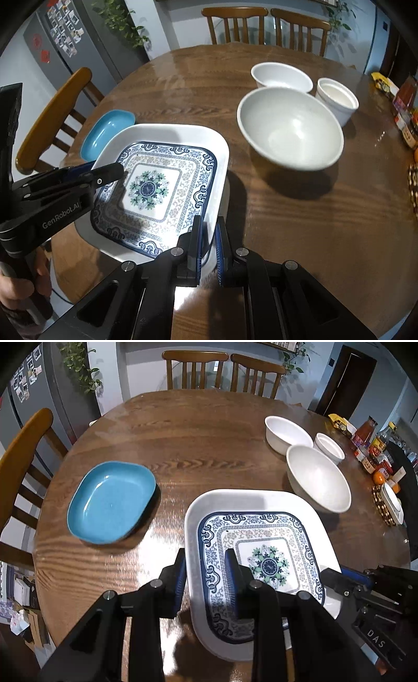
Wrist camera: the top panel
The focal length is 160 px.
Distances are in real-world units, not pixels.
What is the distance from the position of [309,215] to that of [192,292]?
16.8 centimetres

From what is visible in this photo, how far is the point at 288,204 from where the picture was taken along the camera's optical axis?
17.9 centimetres

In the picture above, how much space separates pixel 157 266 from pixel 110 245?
90 mm

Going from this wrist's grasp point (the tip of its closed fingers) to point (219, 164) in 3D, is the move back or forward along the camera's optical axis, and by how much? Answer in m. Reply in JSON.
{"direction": "forward", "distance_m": 0.021}

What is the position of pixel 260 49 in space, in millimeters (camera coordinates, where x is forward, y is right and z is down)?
(384, 173, -429)

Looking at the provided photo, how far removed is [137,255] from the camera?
0.12 metres

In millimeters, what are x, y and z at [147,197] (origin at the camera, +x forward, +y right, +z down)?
(143, -56, 17)

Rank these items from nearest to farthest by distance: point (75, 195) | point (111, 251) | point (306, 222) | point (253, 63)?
point (75, 195) → point (111, 251) → point (306, 222) → point (253, 63)

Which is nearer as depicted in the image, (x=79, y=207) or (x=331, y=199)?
(x=79, y=207)

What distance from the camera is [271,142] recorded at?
212mm

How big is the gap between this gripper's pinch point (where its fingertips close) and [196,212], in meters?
0.01

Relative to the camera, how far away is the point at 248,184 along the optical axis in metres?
0.20

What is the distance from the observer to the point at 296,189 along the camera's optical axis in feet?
0.60

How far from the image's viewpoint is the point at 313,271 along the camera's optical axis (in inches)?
5.39

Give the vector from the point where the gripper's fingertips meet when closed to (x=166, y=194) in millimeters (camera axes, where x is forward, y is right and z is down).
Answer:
(13, -38, -22)

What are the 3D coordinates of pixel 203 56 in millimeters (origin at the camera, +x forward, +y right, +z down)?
(396, -12, -381)

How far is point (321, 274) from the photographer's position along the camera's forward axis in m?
0.13

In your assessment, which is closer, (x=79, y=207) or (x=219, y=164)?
(x=79, y=207)

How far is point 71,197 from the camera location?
72 millimetres

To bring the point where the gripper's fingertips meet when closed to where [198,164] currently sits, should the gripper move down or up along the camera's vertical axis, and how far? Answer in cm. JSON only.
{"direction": "up", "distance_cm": 5.1}

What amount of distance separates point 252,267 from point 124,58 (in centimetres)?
141.1

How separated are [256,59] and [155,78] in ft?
0.95

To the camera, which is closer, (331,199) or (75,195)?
(75,195)

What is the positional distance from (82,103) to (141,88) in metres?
1.18

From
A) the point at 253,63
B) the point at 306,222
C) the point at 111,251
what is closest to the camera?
the point at 111,251

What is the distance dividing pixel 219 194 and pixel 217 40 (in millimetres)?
1344

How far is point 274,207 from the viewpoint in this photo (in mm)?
180
